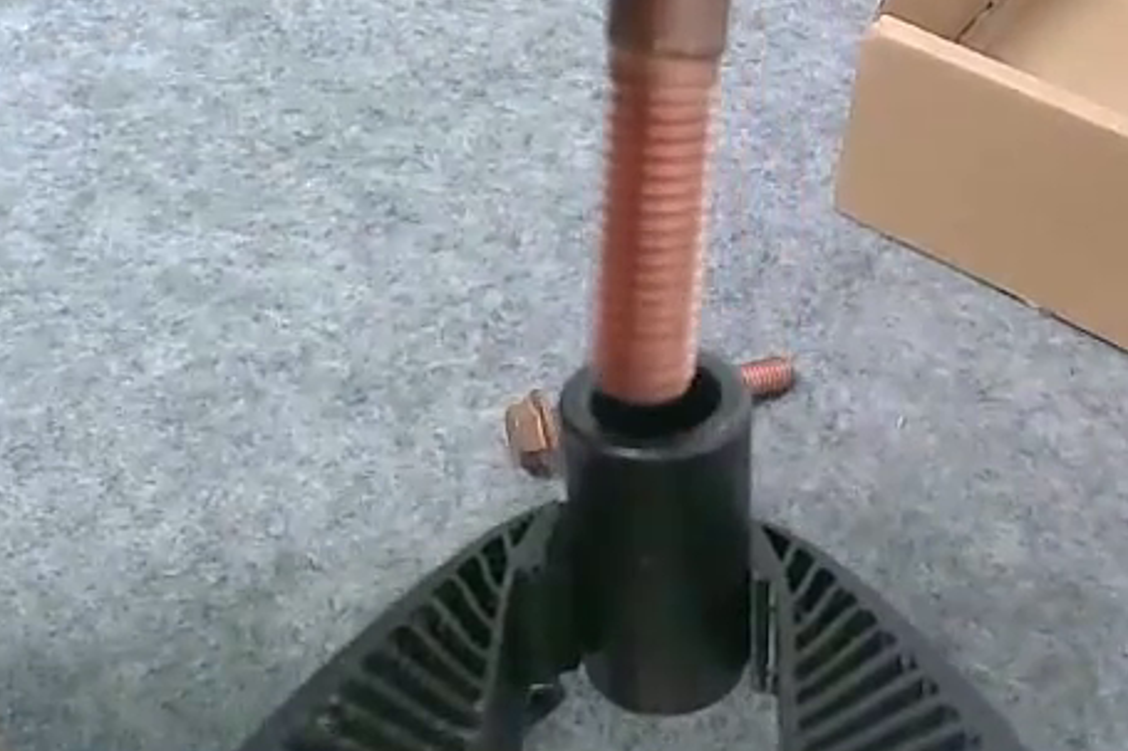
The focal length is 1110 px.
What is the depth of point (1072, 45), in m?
0.40
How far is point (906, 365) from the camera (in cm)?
30.4
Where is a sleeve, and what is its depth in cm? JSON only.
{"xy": [650, 558], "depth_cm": 11.4}
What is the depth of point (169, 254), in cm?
30.8
